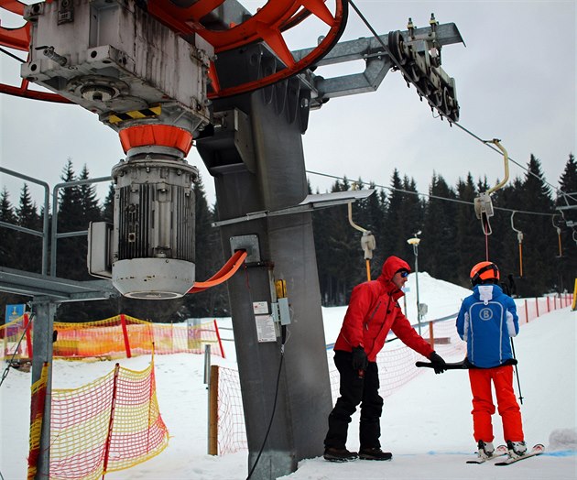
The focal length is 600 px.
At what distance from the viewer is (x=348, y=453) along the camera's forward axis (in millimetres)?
5379

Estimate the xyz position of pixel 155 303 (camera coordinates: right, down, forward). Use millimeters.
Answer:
(-9307, 4445, 42219)

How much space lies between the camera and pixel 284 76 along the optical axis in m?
5.02

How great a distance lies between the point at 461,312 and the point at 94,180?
407cm

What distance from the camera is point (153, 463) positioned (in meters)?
7.71

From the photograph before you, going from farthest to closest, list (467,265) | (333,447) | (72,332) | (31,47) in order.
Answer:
(467,265), (72,332), (333,447), (31,47)

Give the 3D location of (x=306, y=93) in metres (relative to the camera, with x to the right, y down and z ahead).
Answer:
(0.19, -1.58, 6.55)

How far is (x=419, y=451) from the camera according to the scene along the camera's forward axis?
21.2 feet

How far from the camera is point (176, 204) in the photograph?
162 inches

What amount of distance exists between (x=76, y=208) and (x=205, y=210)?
1345cm

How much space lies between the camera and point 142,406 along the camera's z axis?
1003 centimetres

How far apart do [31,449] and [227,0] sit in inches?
180

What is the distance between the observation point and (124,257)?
399 centimetres

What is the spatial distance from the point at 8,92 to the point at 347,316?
11.8ft

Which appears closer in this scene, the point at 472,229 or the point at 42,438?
the point at 42,438

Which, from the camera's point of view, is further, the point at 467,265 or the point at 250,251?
the point at 467,265

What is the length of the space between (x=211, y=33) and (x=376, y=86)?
2292 millimetres

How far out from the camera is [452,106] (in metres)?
8.38

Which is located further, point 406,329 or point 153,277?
point 406,329

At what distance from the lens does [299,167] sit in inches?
244

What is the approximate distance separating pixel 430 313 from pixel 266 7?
30.6 m

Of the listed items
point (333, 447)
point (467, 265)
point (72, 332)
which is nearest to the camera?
point (333, 447)

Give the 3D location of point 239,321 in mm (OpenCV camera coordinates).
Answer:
(-470, 777, 5797)
